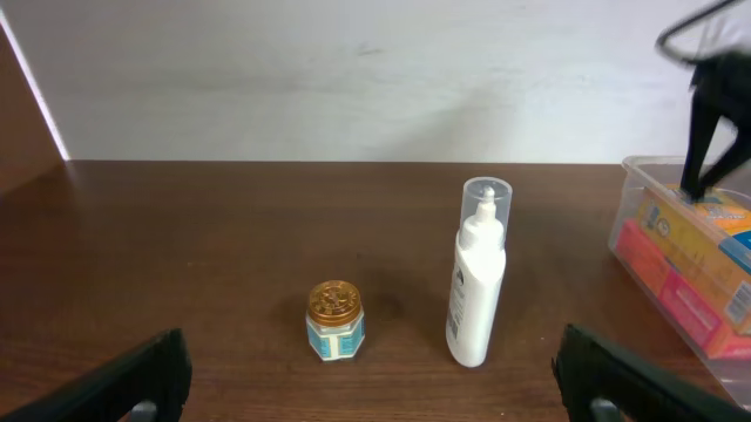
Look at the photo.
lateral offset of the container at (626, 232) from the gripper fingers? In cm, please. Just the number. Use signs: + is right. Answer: +25.5
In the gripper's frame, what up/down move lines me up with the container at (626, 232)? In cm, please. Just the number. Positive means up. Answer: -11.7
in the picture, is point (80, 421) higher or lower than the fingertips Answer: lower
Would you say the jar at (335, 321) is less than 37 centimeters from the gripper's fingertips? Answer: yes
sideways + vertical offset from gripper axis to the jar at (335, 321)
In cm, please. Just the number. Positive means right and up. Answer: [-2.9, -11.4]
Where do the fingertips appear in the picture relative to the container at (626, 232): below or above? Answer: below
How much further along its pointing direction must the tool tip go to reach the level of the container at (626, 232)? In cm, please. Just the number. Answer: 26.8
